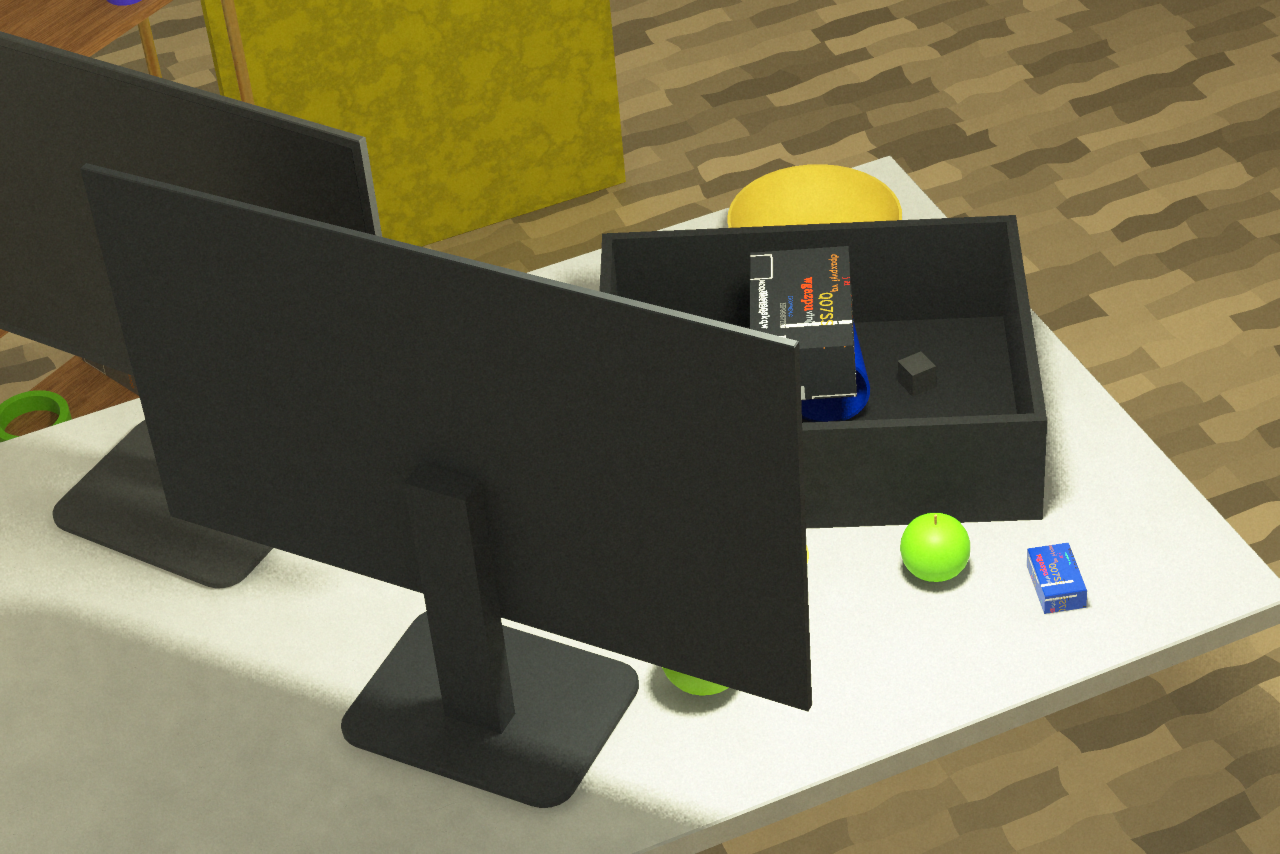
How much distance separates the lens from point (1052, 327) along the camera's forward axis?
144.28 inches

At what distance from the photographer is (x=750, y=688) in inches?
80.26

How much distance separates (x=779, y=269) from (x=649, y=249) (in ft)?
0.50

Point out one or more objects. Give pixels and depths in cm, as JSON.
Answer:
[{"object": "cube", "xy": [916, 373], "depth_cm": 246.7}, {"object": "box", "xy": [809, 313], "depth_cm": 236.5}]

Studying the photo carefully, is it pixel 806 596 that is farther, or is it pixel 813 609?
pixel 813 609

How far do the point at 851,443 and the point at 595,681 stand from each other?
311 mm

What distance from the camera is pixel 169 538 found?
2.39m

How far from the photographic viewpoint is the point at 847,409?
96.87 inches

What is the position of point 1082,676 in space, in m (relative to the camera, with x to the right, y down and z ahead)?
(0.376, 0.212, 2.201)

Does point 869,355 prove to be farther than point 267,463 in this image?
Yes

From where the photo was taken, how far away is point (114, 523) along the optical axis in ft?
7.92

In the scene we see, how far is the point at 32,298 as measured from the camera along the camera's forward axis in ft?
7.74

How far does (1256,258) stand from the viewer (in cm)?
374.9

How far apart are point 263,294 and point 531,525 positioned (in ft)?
0.90

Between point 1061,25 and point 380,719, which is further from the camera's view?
point 1061,25

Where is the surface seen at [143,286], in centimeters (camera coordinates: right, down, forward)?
(-39.5, -11.2, 205.9)

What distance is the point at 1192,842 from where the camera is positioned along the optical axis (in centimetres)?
296.1

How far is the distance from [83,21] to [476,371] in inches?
48.02
